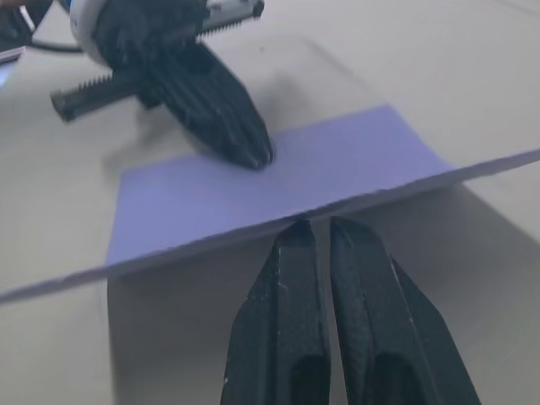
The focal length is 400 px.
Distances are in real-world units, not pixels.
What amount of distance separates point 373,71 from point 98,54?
0.144 metres

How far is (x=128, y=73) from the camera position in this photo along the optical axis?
18.9 cm

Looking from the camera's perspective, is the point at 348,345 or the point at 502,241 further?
the point at 502,241

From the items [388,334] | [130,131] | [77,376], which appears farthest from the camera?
[130,131]

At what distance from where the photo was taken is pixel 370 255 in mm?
75

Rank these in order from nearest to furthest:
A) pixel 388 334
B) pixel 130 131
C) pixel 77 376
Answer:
1. pixel 388 334
2. pixel 77 376
3. pixel 130 131

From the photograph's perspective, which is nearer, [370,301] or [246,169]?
[370,301]

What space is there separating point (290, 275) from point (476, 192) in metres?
0.104

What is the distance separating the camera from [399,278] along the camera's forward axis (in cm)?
7.1

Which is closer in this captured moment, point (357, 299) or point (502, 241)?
point (357, 299)

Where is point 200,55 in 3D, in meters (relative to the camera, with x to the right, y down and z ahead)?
(-0.034, -0.072, 0.192)

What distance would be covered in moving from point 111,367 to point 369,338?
9.8 cm

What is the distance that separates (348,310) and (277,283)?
0.013 metres

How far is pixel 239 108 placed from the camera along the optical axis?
0.587 ft

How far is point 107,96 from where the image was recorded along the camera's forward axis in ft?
0.611

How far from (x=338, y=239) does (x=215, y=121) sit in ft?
0.353

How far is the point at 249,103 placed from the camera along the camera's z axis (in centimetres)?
18.2

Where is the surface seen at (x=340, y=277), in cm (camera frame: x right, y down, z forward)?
(1.3, 1.4, 7.5)

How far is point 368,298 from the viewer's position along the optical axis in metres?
0.066

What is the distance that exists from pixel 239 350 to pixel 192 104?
0.137m

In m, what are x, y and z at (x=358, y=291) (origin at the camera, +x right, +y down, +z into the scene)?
(0.015, 0.015, 0.068)

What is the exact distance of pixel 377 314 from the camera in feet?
0.208

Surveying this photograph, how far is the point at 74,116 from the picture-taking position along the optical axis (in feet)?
0.602
